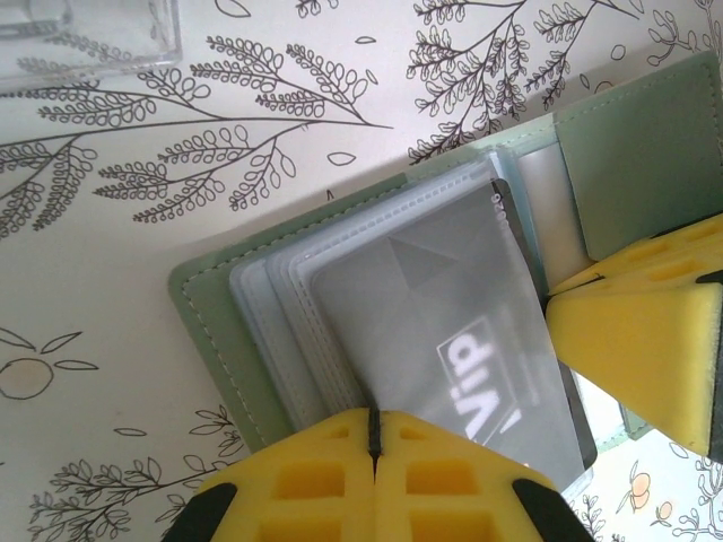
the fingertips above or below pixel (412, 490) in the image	Above
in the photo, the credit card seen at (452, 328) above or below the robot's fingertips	Above
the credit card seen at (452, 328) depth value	4 inches
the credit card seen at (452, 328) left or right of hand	Right
